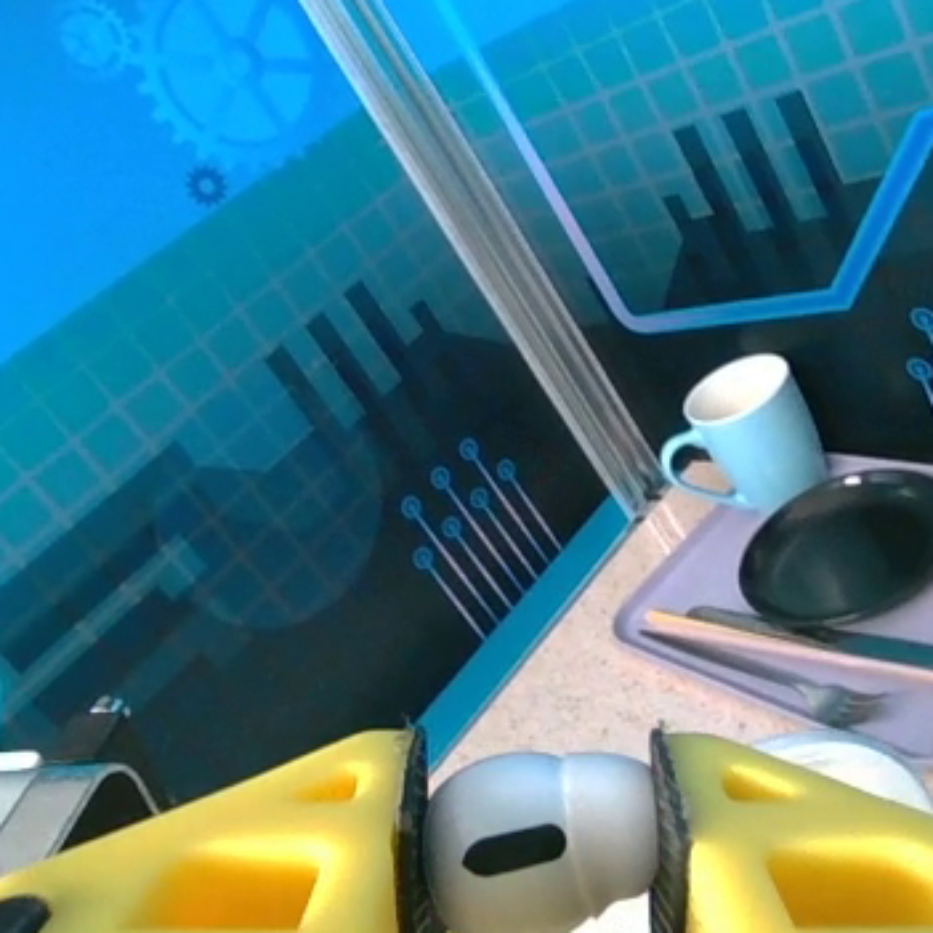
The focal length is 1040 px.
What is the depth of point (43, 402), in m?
0.69
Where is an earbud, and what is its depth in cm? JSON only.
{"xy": [540, 838], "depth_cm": 8.0}
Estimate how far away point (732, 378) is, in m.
0.80
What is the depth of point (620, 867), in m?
0.08
